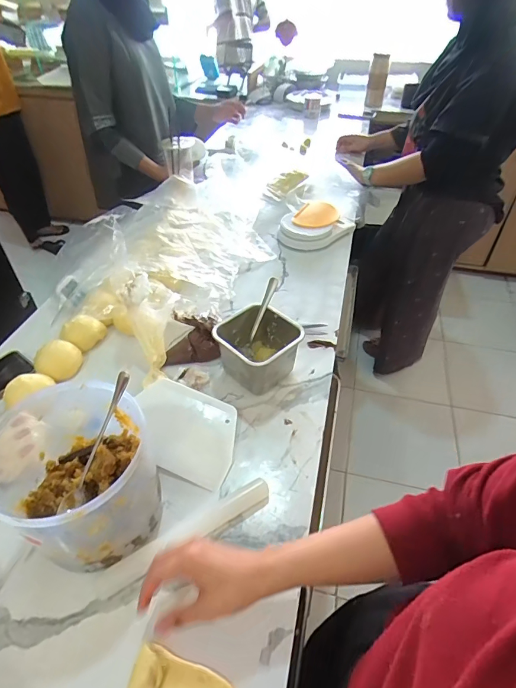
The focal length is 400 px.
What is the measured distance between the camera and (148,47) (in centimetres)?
118.6

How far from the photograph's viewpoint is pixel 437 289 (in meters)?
1.475

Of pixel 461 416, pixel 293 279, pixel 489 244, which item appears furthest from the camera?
pixel 489 244

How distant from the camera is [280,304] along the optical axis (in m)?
0.818

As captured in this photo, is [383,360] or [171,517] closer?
[171,517]

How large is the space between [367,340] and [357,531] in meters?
1.600

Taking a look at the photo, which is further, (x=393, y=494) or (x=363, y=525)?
(x=393, y=494)

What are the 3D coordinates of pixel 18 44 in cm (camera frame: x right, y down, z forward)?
(-123.0, -154.0, 204.2)

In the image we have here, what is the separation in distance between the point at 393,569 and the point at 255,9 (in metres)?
2.693

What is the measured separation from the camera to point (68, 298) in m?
0.771

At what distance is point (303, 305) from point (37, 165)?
2.274m

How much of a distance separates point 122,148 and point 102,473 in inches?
40.09

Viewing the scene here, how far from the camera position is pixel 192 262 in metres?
0.866

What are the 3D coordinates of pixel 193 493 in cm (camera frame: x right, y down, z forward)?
(-8.5, 19.8, 52.6)

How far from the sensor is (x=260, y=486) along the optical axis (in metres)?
0.531

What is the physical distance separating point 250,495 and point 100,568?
7.53 inches

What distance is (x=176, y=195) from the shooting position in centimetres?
103.0

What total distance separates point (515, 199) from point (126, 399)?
2301mm

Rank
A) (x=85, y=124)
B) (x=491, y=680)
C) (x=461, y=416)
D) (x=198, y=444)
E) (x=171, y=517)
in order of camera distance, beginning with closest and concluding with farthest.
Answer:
(x=491, y=680) < (x=171, y=517) < (x=198, y=444) < (x=85, y=124) < (x=461, y=416)

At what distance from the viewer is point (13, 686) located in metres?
0.395

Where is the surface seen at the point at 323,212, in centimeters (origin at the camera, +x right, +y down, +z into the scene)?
(17.1, -34.3, 104.0)

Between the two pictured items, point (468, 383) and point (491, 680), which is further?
point (468, 383)

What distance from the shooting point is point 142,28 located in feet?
3.784
